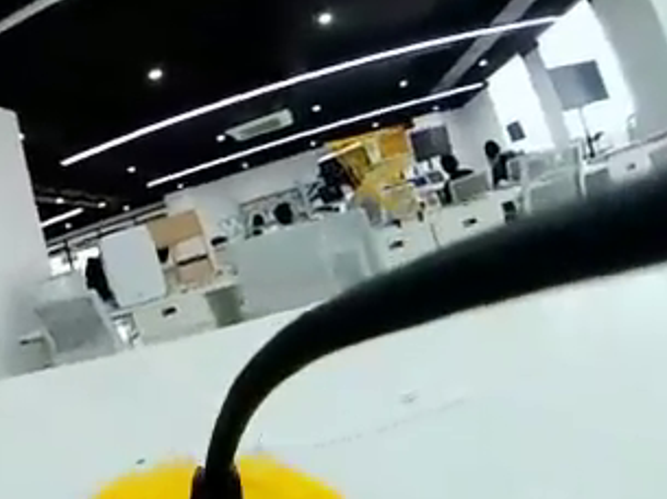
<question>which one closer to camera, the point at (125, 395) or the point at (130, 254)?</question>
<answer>The point at (125, 395).</answer>
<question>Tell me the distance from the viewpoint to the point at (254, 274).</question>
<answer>~1.41 meters.</answer>
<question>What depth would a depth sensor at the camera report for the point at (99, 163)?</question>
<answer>~4.62 meters.</answer>
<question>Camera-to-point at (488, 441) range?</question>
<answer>~0.27 meters.</answer>
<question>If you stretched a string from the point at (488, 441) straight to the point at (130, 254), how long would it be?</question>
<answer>~2.27 meters.</answer>
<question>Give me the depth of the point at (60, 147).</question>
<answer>~4.59 meters.</answer>
